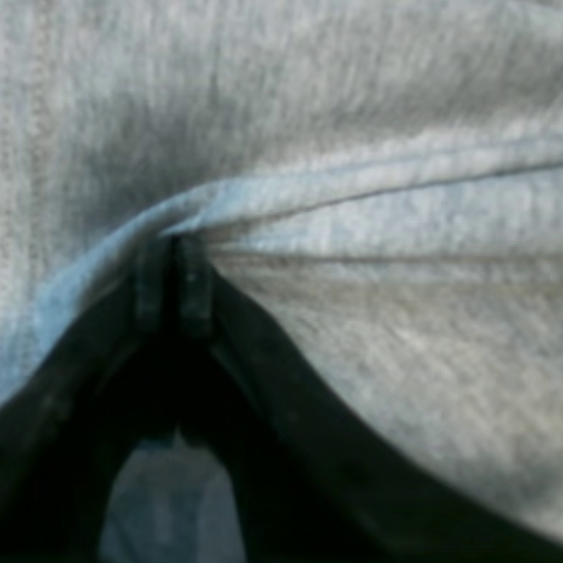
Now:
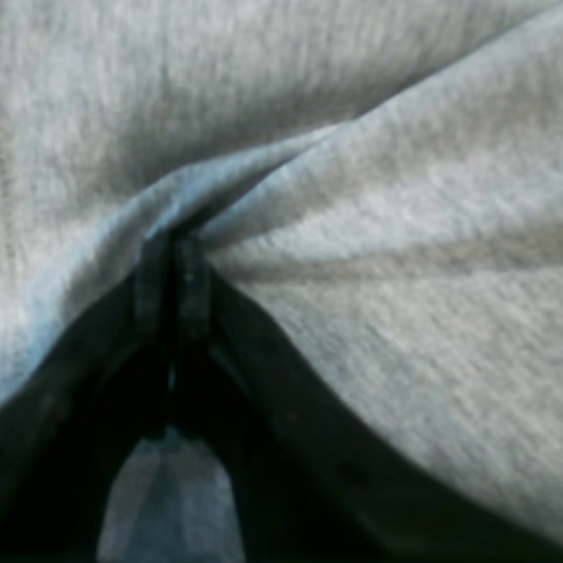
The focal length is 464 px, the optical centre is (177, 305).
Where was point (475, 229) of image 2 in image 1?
[505, 240]
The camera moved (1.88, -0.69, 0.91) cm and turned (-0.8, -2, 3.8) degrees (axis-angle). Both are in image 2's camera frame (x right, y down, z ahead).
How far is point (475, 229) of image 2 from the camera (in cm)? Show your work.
In image 1: (505, 240)
Lens distortion: small
Corrected for the turn = (505, 240) rotated by (0.8, 2, -3.8) degrees = (525, 209)
Shift in x = 525 - 475 = 50 px
Pixels from centre = 525 - 177 = 348 px
Depth = (focal length · move right - pixels from centre · move ahead) / shift = (464 · 1.88 - 348 · 0.91) / 50 = (872.32 - 316.68) / 50 = 555.64 / 50 = 11.1 cm
